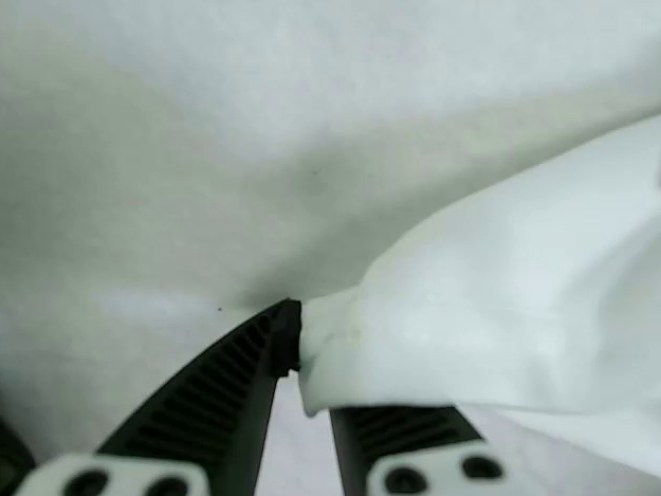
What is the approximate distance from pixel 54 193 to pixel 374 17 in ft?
0.264

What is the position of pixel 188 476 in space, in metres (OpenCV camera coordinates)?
(-0.021, 0.034, 0.072)

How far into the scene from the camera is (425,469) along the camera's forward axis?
7.5cm

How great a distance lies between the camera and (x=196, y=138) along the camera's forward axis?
10.5cm

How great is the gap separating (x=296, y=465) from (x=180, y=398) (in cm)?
8.5

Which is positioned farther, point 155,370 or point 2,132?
point 155,370

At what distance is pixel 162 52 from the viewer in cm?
9.6

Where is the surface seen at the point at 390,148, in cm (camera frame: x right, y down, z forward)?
(1.4, -2.2, 10.8)

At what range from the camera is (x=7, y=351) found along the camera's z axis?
0.131 metres

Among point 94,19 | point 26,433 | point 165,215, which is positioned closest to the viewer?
point 94,19

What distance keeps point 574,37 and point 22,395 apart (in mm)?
170

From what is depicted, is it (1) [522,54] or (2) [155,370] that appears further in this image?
(2) [155,370]

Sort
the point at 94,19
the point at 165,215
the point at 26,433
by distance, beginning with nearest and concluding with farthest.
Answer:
the point at 94,19
the point at 165,215
the point at 26,433

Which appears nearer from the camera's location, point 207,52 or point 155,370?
point 207,52

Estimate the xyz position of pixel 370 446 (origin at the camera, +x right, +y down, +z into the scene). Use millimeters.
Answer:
(7, 36, 87)

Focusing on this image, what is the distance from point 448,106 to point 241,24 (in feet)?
0.151

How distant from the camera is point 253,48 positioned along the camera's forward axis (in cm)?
9.7

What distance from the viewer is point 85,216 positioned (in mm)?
113

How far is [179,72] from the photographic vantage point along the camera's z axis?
0.098 metres

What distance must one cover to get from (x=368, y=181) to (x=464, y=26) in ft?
0.122

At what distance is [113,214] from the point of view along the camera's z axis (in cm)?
11.3

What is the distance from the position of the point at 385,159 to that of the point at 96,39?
6.4cm

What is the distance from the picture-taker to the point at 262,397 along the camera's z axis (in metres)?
0.104
